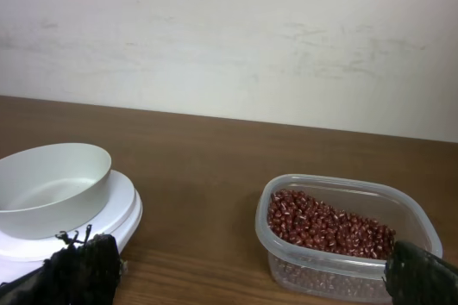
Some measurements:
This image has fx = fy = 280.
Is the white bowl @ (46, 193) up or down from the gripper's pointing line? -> Down
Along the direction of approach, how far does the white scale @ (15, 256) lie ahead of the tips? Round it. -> 11 cm
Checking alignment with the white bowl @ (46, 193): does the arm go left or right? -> Left
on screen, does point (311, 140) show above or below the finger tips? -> Above
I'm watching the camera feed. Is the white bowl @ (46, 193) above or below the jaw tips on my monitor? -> Above
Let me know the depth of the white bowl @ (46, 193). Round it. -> 32 cm
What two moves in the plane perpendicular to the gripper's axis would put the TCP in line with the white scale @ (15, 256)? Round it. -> Left: 22 cm; down: 12 cm
